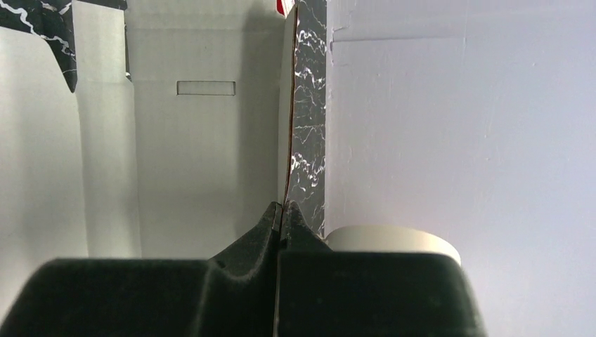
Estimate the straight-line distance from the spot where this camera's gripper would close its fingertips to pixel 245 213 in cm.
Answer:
2.0

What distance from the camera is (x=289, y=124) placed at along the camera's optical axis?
0.142 metres

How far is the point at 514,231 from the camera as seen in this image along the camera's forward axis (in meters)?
0.517

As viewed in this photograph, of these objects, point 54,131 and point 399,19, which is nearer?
point 54,131

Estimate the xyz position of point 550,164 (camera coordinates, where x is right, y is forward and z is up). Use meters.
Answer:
(0.405, 0.484, 0.011)

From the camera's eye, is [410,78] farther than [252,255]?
Yes

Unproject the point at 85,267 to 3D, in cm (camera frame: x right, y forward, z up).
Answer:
(-2.3, 3.3, -1.1)

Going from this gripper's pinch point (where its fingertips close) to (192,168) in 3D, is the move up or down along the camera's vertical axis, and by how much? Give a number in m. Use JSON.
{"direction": "up", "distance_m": 0.019}

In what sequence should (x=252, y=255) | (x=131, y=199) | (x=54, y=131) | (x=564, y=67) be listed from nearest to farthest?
1. (x=252, y=255)
2. (x=54, y=131)
3. (x=131, y=199)
4. (x=564, y=67)

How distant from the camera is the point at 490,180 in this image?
518 millimetres

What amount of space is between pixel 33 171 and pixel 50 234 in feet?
0.090

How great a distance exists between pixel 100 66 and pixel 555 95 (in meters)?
0.593

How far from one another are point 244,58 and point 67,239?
0.380ft

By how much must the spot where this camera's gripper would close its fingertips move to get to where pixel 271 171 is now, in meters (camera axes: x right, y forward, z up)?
(-0.006, 0.003, 0.018)

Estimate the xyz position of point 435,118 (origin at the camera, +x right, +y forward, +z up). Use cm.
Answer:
(24.1, 53.4, 9.4)

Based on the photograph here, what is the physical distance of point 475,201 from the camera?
0.532m

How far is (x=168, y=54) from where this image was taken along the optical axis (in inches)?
5.92

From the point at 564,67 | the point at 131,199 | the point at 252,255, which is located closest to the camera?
the point at 252,255

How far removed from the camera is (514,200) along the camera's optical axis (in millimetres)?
510

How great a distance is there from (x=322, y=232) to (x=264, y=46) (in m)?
0.512

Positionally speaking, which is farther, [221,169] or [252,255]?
[221,169]

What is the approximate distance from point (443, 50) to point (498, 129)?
0.162 metres

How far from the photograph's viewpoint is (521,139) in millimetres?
491

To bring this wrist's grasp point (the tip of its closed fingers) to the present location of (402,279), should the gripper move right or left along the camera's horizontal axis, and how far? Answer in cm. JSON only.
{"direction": "right", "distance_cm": 1.9}

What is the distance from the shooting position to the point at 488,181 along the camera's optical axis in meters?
0.519

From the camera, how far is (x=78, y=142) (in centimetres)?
13.5

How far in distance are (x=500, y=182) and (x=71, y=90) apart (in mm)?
586
